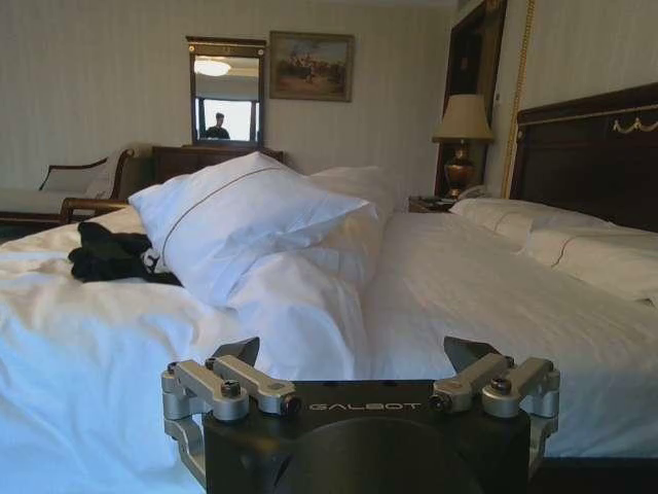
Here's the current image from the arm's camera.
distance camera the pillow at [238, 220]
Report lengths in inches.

27.5 inches

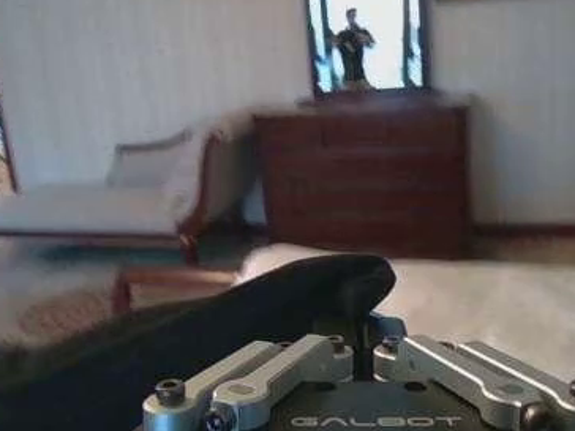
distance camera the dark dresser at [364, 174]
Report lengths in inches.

128.3 inches

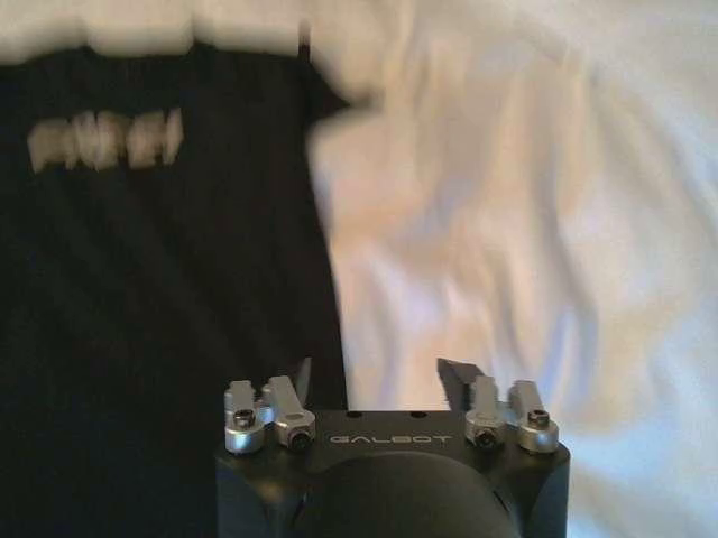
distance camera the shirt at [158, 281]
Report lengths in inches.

14.2 inches

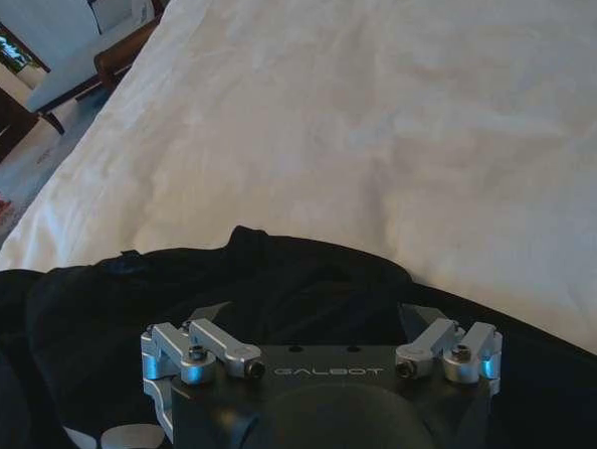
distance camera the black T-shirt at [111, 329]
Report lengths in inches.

10.9 inches

